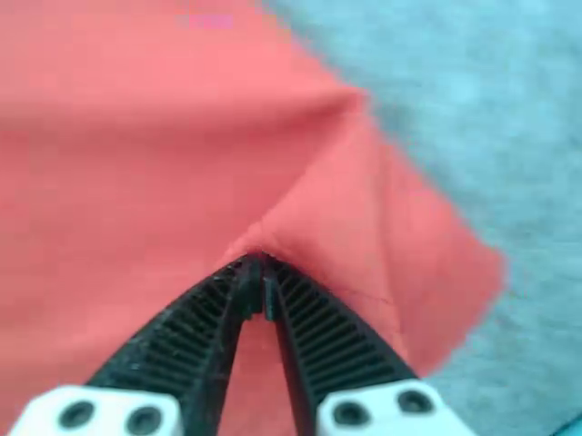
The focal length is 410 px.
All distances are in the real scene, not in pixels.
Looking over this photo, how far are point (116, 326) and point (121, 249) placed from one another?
2.9cm

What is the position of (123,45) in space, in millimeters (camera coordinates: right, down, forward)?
(-46, -48, 118)

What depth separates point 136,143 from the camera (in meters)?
0.124

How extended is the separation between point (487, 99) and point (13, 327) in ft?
0.571

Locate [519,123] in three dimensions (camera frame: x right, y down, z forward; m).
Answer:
(0.073, -0.028, 0.129)

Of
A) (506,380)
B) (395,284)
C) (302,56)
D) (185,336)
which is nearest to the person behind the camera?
(185,336)

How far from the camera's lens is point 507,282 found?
0.148 meters

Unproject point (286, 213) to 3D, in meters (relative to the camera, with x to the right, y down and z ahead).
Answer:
(0.000, 0.000, 0.132)

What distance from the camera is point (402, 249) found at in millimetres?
138

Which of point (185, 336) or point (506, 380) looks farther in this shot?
point (506, 380)

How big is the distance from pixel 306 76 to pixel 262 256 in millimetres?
58

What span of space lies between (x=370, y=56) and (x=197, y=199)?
0.068 m

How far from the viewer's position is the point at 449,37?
0.120 metres

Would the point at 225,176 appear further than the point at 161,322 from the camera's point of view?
Yes

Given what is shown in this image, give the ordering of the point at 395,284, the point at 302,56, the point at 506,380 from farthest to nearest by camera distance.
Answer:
the point at 506,380, the point at 395,284, the point at 302,56

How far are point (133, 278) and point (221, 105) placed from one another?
0.065 m

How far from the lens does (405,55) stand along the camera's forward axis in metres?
0.122

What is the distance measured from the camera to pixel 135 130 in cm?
12.3

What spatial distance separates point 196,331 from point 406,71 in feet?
0.307

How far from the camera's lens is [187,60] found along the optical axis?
4.71 inches

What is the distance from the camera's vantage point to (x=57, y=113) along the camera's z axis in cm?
12.2

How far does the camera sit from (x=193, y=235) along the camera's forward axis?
0.445 feet

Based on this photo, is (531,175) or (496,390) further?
(496,390)
